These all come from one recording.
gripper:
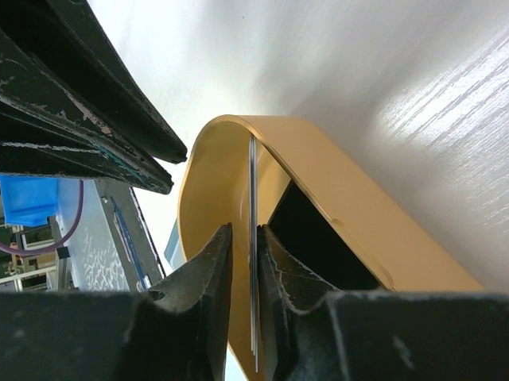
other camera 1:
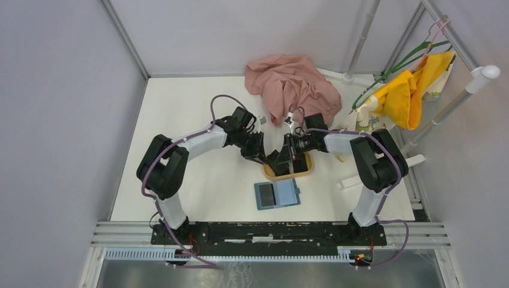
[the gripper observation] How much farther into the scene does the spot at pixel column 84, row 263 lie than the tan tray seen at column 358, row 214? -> about 21.9 inches
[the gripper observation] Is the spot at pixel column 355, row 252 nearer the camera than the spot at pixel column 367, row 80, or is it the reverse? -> the spot at pixel column 355, row 252
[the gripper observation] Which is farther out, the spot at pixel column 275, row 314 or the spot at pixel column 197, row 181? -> the spot at pixel column 197, row 181
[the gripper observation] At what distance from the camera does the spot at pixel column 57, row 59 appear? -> about 4.8 inches
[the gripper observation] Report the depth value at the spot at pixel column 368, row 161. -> about 5.6 inches
